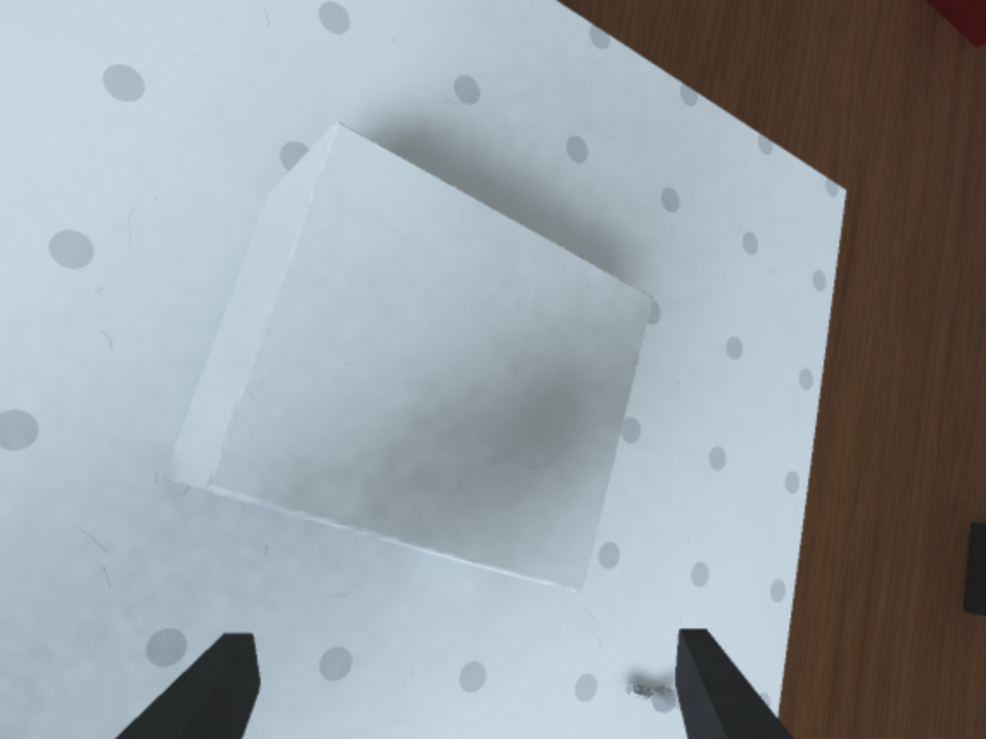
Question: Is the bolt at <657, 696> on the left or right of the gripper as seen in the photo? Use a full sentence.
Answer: Relative to the end effector, the bolt at <657, 696> falls on the right.

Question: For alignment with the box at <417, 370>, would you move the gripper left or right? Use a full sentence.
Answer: Compared with the jaws, the box at <417, 370> is off to the left.

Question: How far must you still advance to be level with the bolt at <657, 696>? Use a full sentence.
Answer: Depth-wise, along the approach, the bolt at <657, 696> lies in front of the fingers by 16.0 cm.

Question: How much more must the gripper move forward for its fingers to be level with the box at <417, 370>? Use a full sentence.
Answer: To be level with the box at <417, 370>, the gripper must still advance 8.9 cm.

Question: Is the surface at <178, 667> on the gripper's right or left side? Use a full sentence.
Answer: For alignment with the surface at <178, 667>, the direction of travel is left.

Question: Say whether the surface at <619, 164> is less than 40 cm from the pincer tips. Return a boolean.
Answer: True

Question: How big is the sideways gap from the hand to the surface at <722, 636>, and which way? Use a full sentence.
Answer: With respect to the gripper tips, the lateral displacement of the surface at <722, 636> is 11.4 cm right.

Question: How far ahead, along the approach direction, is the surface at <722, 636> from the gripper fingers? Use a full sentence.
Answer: The axial distance from the jaws to the surface at <722, 636> is 19.9 cm.

